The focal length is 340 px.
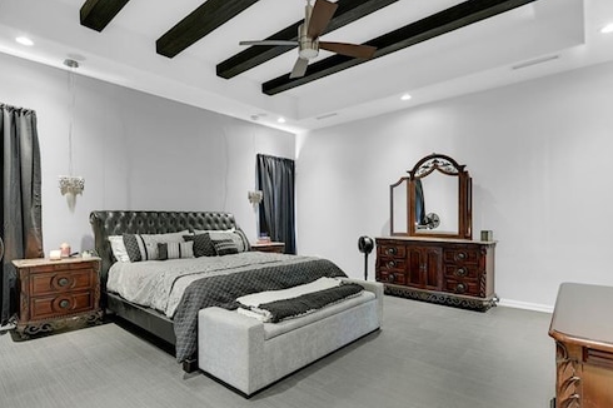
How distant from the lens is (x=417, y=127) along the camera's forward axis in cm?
549

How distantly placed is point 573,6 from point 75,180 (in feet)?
18.6

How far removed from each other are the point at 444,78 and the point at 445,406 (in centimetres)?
382

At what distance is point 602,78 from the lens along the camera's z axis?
4.09m

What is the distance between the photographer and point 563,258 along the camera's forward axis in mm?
4272

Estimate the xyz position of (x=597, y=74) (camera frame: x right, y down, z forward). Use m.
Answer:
(3.36, -1.49, 4.12)

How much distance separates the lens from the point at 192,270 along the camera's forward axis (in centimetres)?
322

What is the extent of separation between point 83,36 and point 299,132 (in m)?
4.25

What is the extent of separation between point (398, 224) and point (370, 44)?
108 inches

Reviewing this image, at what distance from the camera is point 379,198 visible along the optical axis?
593 cm

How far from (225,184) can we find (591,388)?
5.31m

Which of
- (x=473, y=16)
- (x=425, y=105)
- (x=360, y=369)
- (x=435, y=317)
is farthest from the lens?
(x=425, y=105)

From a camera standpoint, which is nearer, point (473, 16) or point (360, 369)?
point (360, 369)

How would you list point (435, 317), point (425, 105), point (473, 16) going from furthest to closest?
1. point (425, 105)
2. point (435, 317)
3. point (473, 16)

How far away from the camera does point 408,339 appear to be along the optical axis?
3.36 metres

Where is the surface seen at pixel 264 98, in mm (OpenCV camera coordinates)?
(-694, -1712, 5611)

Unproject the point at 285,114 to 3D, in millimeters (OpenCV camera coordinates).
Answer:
(-373, -1554, 6026)

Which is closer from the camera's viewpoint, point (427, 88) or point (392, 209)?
point (427, 88)

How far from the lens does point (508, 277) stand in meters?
4.66

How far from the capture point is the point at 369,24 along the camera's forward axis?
386 cm

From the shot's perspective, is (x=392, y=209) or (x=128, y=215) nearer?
(x=128, y=215)

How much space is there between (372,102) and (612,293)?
4065mm

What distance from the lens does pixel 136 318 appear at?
333 centimetres
